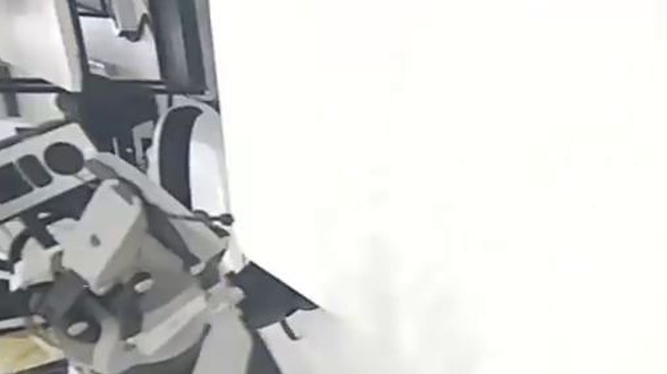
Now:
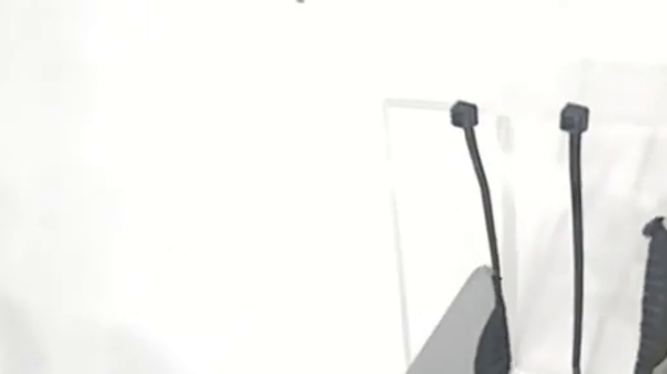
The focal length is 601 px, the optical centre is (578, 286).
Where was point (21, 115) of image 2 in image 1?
out of view
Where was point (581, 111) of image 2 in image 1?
out of view
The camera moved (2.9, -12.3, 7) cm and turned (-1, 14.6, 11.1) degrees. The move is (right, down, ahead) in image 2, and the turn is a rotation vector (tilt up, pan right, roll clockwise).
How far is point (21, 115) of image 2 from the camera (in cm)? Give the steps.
Same point in image 1: out of view, so can't triangulate
Estimated depth ≈ 25.0 cm
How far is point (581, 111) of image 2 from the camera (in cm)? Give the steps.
Same point in image 1: out of view, so can't triangulate
Estimated depth ≈ 10.4 cm
